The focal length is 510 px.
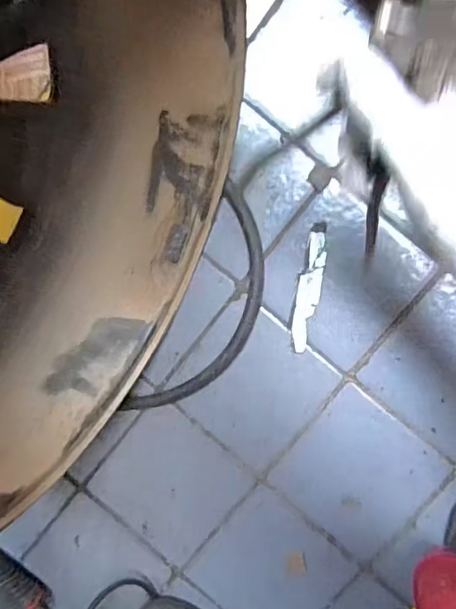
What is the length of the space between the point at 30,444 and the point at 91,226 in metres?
0.228

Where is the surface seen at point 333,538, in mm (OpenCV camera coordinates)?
(117, 259, 537)

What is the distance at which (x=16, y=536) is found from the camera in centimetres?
61.0

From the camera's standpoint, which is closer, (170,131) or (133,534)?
(170,131)

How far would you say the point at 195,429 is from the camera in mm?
576

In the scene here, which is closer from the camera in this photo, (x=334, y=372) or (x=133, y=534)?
(x=334, y=372)

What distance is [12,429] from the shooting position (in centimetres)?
46.6

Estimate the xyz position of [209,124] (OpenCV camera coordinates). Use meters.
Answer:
(-0.014, -0.162, 0.486)

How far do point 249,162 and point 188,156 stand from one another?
6.7 cm

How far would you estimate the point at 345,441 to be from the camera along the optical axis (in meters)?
0.533

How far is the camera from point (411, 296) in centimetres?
51.3

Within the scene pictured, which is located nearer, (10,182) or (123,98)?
(123,98)

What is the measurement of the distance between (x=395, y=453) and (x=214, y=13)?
43.5 centimetres

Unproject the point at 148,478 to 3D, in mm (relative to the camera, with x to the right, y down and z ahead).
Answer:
(-89, 202, 592)

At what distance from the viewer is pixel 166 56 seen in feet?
1.485

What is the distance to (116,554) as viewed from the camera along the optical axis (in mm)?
602

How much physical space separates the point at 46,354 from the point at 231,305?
0.190 meters

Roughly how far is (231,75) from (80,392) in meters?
0.318

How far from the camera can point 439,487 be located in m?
0.512

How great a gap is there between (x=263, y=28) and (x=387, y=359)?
0.360 metres

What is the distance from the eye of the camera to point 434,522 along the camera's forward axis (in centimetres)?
51.1
